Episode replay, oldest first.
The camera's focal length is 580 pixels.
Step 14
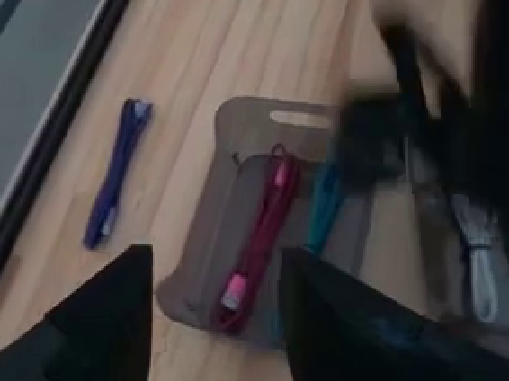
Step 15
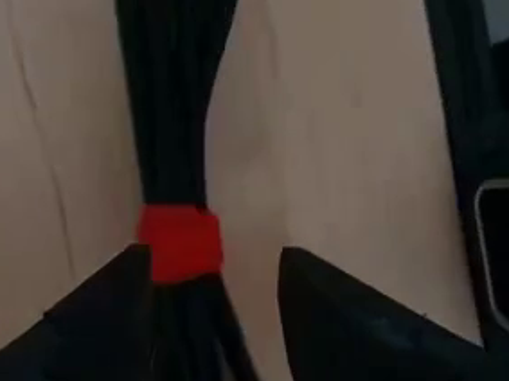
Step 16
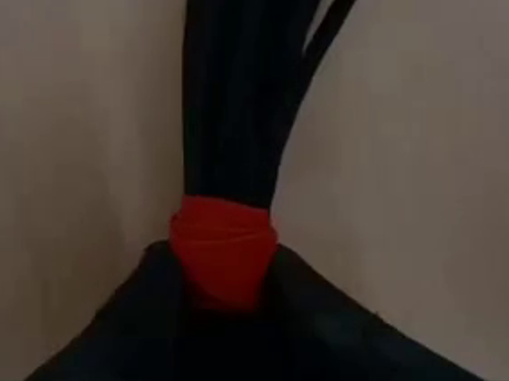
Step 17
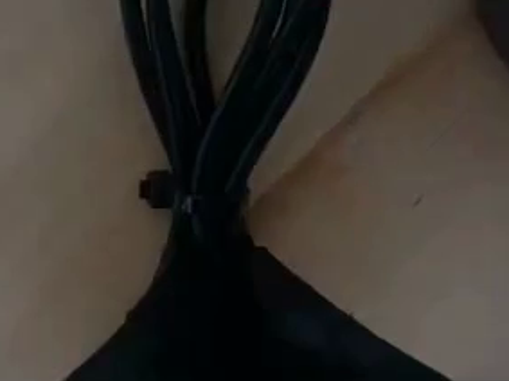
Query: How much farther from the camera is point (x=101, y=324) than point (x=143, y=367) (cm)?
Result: ~3.9 cm
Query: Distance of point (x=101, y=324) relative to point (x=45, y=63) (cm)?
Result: ~4.6 cm
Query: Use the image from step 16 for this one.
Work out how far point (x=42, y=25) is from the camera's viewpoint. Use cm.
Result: ~10.3 cm
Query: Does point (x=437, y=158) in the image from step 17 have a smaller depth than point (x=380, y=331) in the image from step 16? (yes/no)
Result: no
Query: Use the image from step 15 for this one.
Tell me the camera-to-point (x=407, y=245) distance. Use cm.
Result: ~18.8 cm
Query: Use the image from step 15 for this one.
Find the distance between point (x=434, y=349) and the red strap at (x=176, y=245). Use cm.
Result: ~8.1 cm
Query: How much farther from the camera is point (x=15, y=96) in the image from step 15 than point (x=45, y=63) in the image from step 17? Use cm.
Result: 6.1 cm
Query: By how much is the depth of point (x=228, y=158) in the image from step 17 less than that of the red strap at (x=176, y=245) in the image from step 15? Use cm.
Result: 5.2 cm
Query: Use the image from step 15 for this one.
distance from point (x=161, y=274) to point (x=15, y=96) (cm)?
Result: ~6.3 cm
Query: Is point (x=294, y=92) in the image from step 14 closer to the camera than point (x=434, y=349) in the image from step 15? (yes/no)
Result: no
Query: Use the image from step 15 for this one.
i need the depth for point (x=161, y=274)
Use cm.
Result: ~14.1 cm
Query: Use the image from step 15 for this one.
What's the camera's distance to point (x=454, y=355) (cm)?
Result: ~7.1 cm
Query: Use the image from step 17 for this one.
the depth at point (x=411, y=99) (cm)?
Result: ~10.3 cm
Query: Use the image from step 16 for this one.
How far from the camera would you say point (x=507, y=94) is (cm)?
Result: ~14.0 cm
